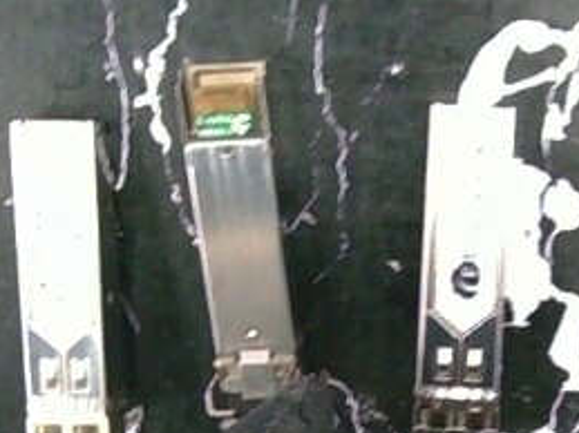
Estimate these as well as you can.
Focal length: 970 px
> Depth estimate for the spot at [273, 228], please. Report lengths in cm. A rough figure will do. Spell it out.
sixteen centimetres
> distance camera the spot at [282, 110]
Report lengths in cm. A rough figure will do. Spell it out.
sixteen centimetres
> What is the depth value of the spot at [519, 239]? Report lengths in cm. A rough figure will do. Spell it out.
sixteen centimetres
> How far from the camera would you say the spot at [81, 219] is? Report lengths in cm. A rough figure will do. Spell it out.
seventeen centimetres
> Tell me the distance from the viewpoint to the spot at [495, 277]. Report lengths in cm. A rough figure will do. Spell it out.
fifteen centimetres
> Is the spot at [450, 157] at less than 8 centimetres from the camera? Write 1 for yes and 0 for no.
0
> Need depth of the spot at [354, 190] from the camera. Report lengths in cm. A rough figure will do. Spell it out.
seventeen centimetres
